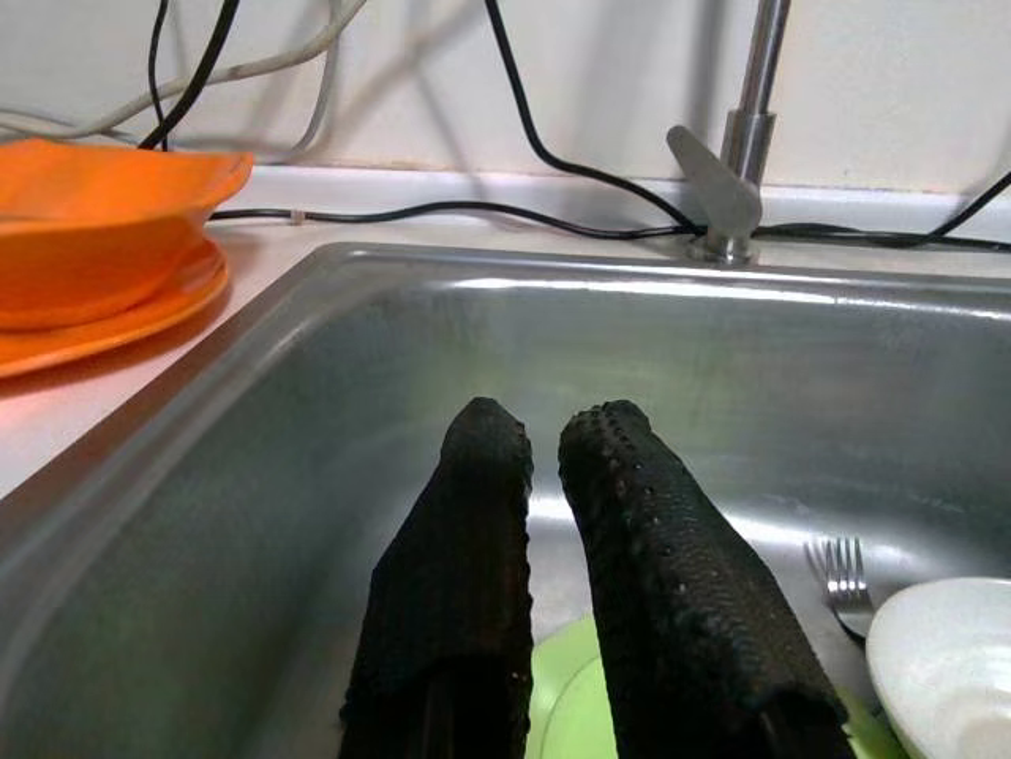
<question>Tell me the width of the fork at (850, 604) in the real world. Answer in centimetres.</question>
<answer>about 2.5 centimetres</answer>
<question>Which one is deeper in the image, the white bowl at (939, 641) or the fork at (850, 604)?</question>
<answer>the fork</answer>
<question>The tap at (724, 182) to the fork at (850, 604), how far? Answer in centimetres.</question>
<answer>about 25.9 centimetres</answer>
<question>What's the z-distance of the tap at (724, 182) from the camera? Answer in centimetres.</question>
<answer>about 34.6 centimetres</answer>
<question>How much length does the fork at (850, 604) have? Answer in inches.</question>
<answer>about 2.4 inches</answer>
